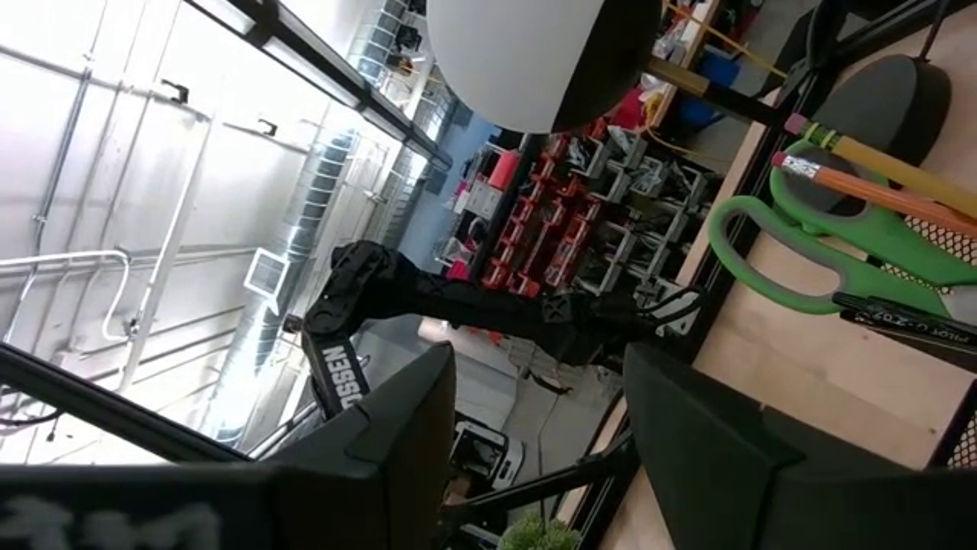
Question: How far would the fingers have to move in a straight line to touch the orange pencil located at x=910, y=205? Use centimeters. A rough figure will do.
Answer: 17 cm

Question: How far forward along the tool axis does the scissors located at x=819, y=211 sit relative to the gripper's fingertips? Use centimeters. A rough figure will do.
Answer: 12 cm

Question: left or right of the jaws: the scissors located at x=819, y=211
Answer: Right

